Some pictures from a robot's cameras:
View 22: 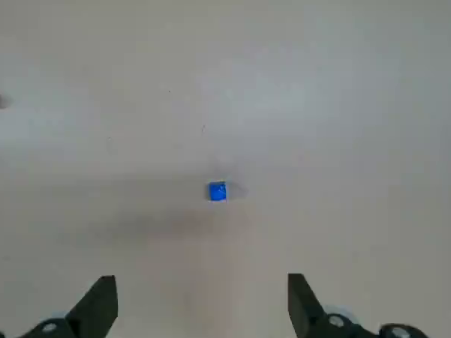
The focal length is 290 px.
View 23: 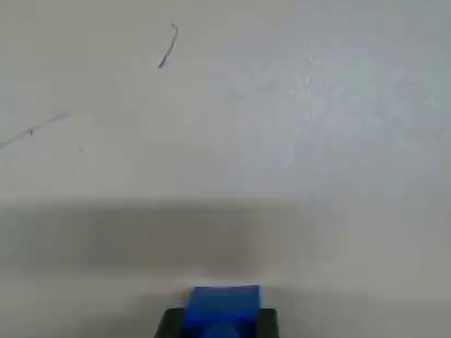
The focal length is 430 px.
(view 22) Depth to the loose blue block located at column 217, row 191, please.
57.8 centimetres
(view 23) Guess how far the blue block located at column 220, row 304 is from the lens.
16.4 centimetres
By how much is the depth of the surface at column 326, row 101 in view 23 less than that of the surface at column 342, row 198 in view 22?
42.2 centimetres
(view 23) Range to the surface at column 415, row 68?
18.4 centimetres
